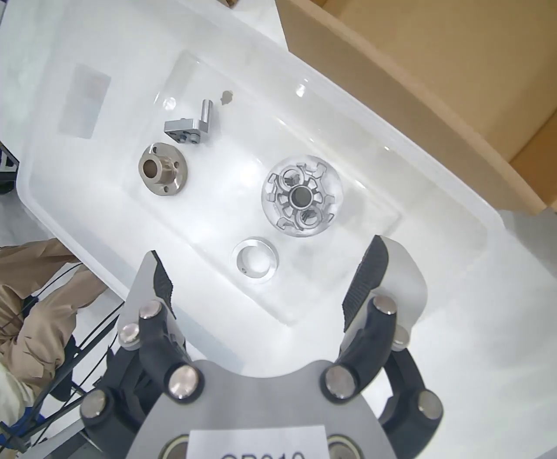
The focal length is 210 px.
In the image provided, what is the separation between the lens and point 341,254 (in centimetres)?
21.2

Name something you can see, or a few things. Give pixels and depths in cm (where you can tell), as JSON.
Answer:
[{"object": "small bracket", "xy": [191, 124], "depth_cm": 19.2}, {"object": "plain ring", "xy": [255, 260]}, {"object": "toothed carrier disc", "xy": [301, 201]}, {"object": "clear plastic tray", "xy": [108, 261]}, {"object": "flanged bushing", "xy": [163, 169], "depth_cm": 21.6}]

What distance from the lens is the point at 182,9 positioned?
19.2 centimetres

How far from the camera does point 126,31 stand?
21.0cm

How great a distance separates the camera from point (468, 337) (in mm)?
195

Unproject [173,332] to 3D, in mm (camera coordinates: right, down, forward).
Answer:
(-36, 39, 79)

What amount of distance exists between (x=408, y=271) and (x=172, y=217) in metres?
0.243

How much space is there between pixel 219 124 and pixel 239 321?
0.224m

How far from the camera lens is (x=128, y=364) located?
75 mm

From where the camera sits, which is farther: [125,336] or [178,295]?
[178,295]

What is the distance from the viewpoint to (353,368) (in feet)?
0.208

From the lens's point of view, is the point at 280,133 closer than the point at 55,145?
Yes

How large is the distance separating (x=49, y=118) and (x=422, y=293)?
1.433 feet

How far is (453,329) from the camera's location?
0.197 meters

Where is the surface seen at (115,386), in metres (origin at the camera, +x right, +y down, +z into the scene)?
(-0.052, 0.054, 0.069)

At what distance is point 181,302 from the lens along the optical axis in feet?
0.898

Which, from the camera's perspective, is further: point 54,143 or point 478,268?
point 54,143

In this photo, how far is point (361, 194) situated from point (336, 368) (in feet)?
0.547
